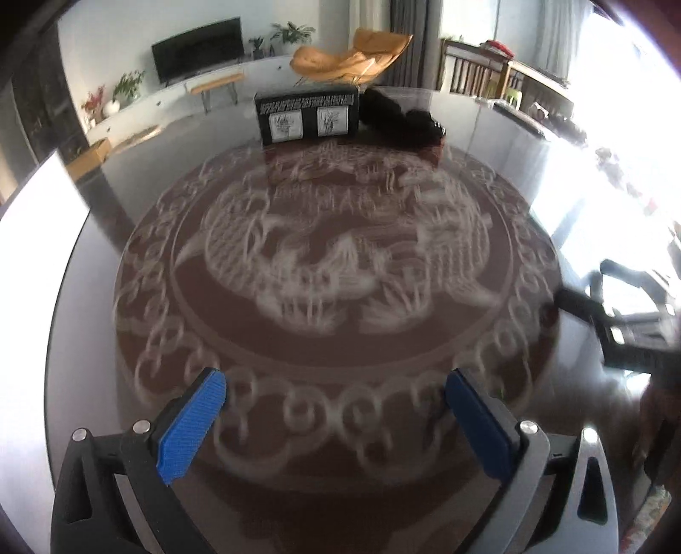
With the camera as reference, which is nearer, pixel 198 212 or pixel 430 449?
pixel 430 449

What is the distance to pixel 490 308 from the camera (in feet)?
0.406

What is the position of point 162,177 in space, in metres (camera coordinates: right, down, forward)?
(-0.176, -0.121, 0.210)

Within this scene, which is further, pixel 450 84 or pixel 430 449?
pixel 450 84

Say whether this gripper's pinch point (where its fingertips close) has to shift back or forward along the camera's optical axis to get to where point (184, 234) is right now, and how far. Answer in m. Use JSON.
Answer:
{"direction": "forward", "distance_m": 0.028}

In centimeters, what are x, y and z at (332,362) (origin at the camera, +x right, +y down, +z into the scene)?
(0.0, 3.0, 11.2)

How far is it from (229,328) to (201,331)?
1.6 centimetres

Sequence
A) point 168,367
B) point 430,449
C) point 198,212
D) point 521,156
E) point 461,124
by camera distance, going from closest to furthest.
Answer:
point 430,449 < point 168,367 < point 198,212 < point 521,156 < point 461,124

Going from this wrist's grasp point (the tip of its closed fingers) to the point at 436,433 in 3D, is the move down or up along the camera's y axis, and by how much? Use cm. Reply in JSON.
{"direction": "down", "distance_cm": 2.3}

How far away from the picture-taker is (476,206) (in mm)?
171

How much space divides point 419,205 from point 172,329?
0.570 feet

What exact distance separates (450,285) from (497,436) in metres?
0.088

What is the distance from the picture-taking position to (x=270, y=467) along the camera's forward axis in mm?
87

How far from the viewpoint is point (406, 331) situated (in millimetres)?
119

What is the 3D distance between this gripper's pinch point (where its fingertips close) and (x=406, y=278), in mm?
59

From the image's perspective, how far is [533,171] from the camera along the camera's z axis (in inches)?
8.76

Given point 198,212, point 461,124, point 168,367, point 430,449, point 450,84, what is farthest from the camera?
point 450,84

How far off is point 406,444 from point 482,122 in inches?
17.91

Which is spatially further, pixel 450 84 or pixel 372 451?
pixel 450 84

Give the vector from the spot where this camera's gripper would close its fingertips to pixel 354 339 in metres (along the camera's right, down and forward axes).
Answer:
(0.010, -0.014, -0.013)

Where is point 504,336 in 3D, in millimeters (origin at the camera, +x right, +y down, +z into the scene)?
(89, 22, 115)

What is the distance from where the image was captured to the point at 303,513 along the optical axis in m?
0.076

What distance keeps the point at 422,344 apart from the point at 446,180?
0.148 metres

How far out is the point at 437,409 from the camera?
0.098 m

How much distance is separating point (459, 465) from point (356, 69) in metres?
1.917

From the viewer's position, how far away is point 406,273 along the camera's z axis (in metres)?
0.137

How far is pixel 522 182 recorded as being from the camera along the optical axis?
0.202 m
